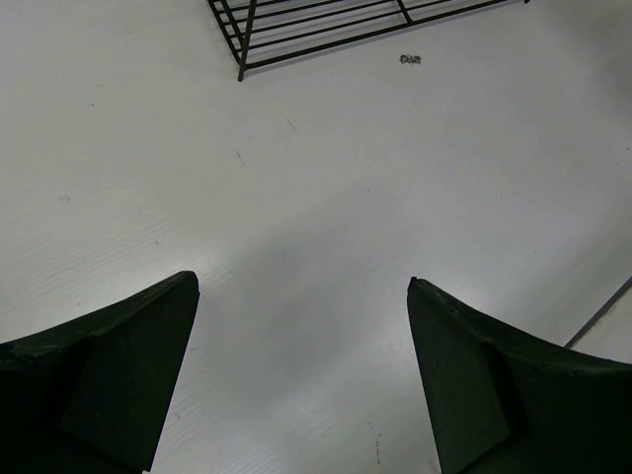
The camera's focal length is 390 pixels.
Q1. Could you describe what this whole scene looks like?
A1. A pale, scuffed flat surface fills most of the view, with part of a black wire rack at the top. Two dark gripper fingers reach in from the bottom corners, with nothing held between them. A thin dark line or strip runs along the right side.

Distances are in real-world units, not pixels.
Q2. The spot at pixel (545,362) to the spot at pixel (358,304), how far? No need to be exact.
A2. ~32 cm

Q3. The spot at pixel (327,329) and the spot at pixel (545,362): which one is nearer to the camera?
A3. the spot at pixel (545,362)

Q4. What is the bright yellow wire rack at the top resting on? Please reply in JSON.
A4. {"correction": "the wire rack is black, not bright yellow", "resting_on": "a pale, scuffed flat surface"}

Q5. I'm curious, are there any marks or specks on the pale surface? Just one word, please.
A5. Yes

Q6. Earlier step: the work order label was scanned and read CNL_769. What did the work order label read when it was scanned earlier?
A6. The work order label read CNL_769.

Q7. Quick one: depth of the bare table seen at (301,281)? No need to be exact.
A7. ~38 cm

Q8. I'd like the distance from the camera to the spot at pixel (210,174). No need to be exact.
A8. ~36 cm

